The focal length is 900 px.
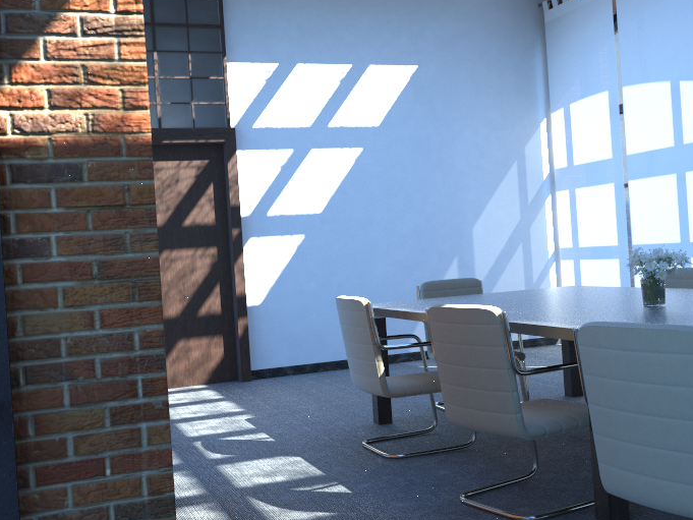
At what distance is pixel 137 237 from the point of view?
2494 millimetres

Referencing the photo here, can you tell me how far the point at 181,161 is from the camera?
8.65m

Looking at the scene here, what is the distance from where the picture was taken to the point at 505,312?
367 centimetres

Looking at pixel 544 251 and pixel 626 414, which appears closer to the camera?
pixel 626 414

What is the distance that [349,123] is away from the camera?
9154mm

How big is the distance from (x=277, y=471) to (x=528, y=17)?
6.65 meters

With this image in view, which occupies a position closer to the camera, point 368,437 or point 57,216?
point 57,216

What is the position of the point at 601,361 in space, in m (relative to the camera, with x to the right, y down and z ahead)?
(0.78, 0.31, 2.72)

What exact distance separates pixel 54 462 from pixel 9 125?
35.1 inches

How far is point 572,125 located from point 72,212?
778 centimetres

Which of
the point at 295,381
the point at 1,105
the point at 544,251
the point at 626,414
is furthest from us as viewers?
the point at 544,251

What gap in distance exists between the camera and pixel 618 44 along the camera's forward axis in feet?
31.2

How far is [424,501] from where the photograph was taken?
4.20 meters

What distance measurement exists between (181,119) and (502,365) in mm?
5584

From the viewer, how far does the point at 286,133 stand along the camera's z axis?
8.93 meters

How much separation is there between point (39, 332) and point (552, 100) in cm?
822

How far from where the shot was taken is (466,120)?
960 cm

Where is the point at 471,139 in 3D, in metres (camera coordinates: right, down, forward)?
(1.34, -1.29, 9.61)

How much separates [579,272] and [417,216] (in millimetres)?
1837

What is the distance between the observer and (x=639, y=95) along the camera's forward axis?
837 cm

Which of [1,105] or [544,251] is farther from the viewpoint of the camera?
[544,251]

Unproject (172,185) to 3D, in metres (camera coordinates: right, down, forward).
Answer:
(-1.65, -0.70, 8.62)

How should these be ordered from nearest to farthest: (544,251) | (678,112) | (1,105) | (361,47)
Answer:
1. (1,105)
2. (678,112)
3. (361,47)
4. (544,251)
